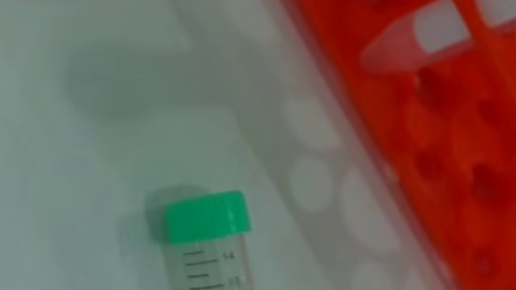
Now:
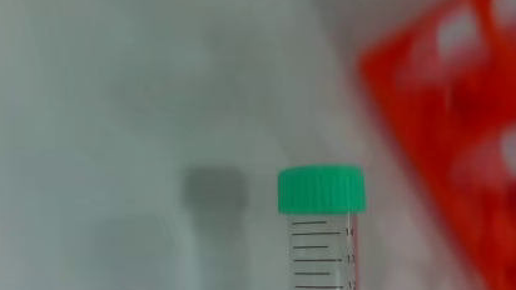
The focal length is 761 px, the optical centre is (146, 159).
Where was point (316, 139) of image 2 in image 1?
[223, 21]
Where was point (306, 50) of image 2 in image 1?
out of view
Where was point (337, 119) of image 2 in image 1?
[245, 0]
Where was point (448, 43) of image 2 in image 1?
out of view
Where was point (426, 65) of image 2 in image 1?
out of view
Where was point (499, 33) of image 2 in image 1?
out of view
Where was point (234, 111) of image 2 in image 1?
out of view
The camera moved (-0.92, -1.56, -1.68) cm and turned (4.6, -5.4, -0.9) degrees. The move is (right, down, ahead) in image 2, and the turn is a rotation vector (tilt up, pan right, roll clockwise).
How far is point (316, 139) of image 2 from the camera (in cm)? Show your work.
Same point in image 1: (223, 21)
Lens distortion: small
With the camera's turn undone = (223, 21) rotated by (-4.6, 5.4, 0.9) degrees = (297, 84)
Parallax in y = 84 − 139 = -55 px
Pixels from centre = 84 − 159 = -75 px
Depth = (focal length × move down − pixels from centre × move ahead) ÷ parallax = (761 × (-1.56) − (-75) × (-1.68)) ÷ (-55) = (-1187.16 − 126) ÷ (-55) = -1313.16 ÷ (-55) = 23.9 cm
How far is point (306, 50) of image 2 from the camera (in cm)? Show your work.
Same point in image 1: out of view, so can't triangulate
Estimated depth ≈ 24.2 cm
